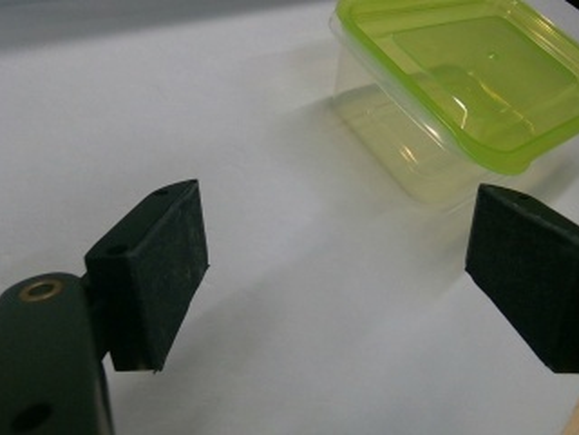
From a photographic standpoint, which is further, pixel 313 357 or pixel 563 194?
pixel 563 194

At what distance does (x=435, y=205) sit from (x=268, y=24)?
15.0cm

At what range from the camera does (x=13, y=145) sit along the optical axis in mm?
153

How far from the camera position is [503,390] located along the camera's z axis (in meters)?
0.143

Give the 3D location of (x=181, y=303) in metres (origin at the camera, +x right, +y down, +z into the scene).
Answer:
(-0.023, 0.019, 0.086)

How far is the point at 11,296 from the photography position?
66 mm

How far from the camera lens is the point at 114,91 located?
0.594 ft

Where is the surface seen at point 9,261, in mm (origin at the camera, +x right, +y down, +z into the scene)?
(-88, 14, 128)

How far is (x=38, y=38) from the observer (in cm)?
18.8

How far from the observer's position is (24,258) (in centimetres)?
13.0

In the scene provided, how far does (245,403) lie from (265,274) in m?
0.044

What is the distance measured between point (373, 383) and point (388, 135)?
0.130 metres

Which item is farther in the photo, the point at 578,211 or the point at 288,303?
the point at 578,211

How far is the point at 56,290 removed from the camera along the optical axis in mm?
67

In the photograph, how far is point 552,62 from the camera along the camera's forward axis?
8.45 inches

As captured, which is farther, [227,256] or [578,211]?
[578,211]

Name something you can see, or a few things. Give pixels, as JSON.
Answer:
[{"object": "tub", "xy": [480, 91]}]

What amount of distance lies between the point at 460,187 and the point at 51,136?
0.189 meters
